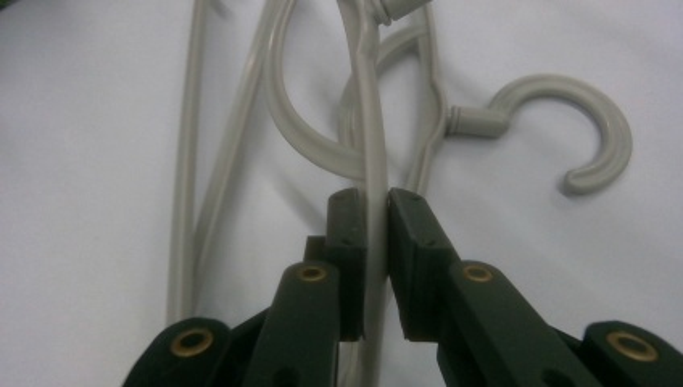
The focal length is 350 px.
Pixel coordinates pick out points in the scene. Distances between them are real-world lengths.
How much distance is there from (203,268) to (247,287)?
23mm

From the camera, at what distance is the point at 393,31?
201mm

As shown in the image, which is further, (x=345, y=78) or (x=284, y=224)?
(x=345, y=78)

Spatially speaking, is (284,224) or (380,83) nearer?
(284,224)

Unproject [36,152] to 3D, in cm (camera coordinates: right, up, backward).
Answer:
(-17.7, 2.4, -20.2)

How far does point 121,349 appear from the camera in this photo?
0.500 ft

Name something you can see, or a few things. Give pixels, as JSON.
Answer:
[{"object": "top hanger", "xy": [366, 121]}]

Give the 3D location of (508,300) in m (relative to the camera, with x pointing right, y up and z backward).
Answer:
(0.030, -0.019, -0.062)

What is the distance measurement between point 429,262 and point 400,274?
0.012 metres

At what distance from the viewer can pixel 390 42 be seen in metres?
0.189

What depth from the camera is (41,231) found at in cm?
18.1

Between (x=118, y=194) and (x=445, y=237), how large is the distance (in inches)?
6.94

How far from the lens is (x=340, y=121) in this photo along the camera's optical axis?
17.8 centimetres

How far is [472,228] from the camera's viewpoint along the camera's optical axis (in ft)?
0.501

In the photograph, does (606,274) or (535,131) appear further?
(535,131)

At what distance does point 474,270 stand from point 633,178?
13.0 centimetres

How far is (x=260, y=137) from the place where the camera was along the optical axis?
0.608ft

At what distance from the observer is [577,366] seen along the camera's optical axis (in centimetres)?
4.7
